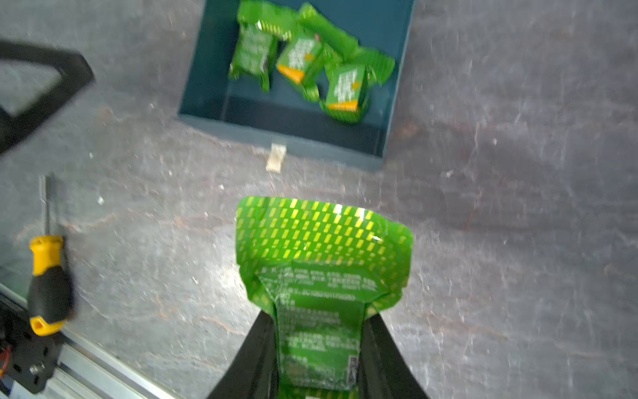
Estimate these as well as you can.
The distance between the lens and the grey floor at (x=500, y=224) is 7.9 in.
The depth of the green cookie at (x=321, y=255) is 3.3 in.
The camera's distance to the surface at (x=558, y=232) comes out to 7.6 in.
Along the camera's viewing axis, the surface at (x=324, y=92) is 9.4 in out.
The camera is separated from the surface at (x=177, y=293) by 10.1 in.
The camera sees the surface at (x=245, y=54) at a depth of 9.5 in.
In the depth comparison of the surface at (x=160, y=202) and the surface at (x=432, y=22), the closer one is the surface at (x=432, y=22).
